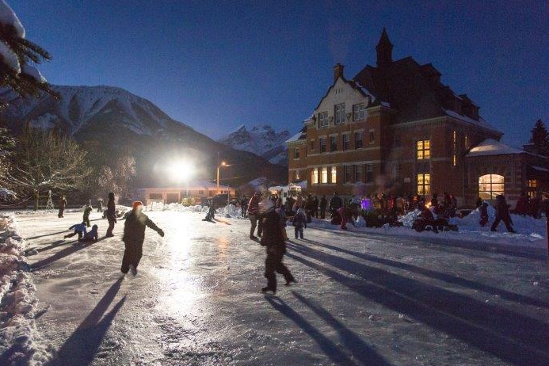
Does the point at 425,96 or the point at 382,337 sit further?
the point at 425,96

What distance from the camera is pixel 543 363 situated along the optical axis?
3.39 m

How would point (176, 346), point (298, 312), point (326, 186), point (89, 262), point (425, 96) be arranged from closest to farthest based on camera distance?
1. point (176, 346)
2. point (298, 312)
3. point (89, 262)
4. point (425, 96)
5. point (326, 186)

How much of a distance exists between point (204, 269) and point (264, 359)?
189 inches

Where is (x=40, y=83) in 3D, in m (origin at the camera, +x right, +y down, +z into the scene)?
(-2.06, -0.88, 3.12)

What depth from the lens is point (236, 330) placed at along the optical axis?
4.31 m

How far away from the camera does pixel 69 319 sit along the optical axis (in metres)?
4.72

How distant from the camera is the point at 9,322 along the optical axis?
4524 mm

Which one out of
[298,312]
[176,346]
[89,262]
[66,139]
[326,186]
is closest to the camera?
[176,346]

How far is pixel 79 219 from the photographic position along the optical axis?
24.8 metres

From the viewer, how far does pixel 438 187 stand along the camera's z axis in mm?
28945

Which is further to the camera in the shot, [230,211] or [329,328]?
[230,211]

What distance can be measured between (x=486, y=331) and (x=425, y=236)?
35.5ft

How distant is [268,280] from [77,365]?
3258mm

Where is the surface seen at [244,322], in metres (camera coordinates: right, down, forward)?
(-0.40, 1.85, 4.63)

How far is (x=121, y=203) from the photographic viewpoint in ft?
190

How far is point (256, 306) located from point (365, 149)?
97.3 ft

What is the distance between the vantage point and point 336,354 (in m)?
3.64

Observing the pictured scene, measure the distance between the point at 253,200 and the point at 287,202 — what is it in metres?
9.69

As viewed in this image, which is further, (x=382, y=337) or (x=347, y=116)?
(x=347, y=116)

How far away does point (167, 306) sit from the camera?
5.35m

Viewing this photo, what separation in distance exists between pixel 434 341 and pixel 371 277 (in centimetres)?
319

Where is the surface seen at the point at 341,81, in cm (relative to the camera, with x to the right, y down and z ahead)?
(681, -1028, 3543)
